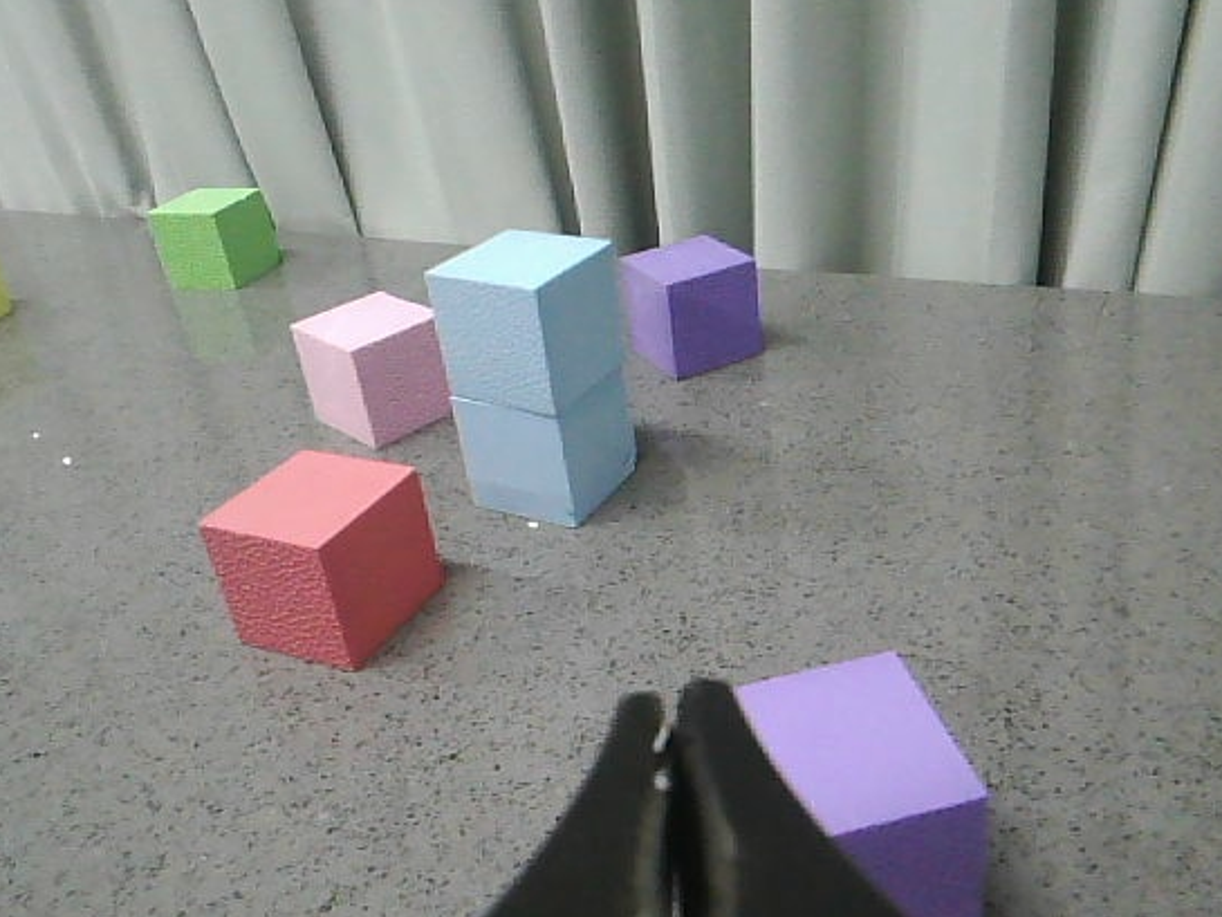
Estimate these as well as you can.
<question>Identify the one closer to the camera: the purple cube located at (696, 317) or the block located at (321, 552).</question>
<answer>Should be the block.</answer>
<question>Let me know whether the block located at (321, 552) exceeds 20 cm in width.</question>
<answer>Nope</answer>
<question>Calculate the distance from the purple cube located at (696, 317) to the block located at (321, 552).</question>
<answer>I'd say 0.286 m.</answer>
